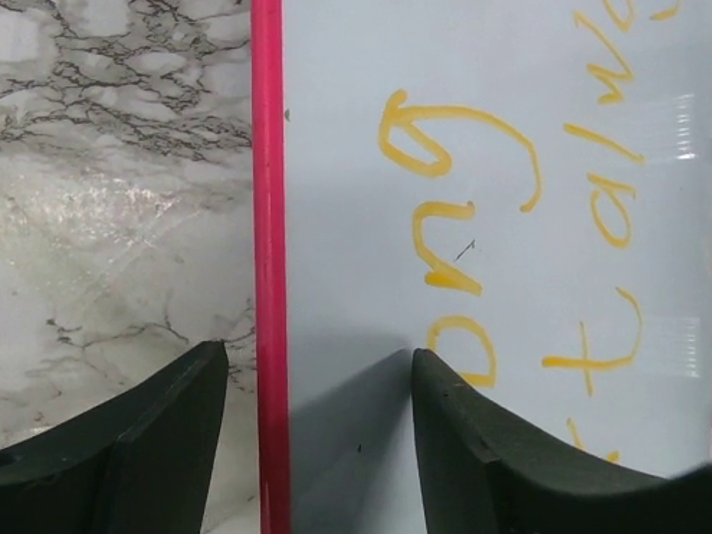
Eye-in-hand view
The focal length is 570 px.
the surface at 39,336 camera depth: 0.258 meters
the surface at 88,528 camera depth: 0.067 meters
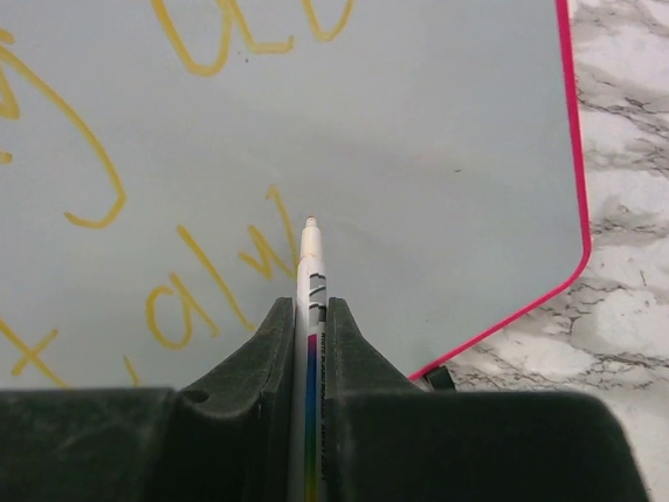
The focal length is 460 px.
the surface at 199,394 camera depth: 0.075 meters
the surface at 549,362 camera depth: 0.302 meters
